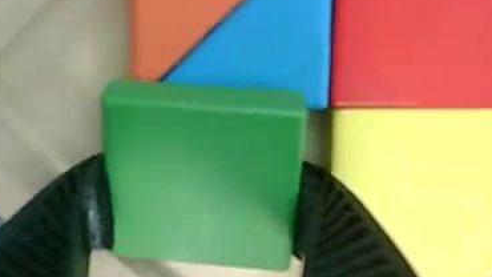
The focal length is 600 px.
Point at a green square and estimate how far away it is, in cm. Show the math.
Position in the image: (204, 161)
Opposite edges: (108, 168), (298, 181)
Span in pixels = sqrt((298 - 108)^2 + (181 - 168)^2) = 190 px
Real span ≈ 3.5 cm
Distance = focal length * real span / span in pixels = 600 * 3.5 / 190 = 11.1 cm
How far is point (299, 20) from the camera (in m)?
0.109
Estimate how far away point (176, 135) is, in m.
0.107
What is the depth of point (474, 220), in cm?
12.0
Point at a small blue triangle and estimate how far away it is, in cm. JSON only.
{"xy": [271, 41], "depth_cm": 11.0}
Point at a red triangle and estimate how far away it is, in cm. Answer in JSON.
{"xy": [467, 11], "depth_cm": 10.9}
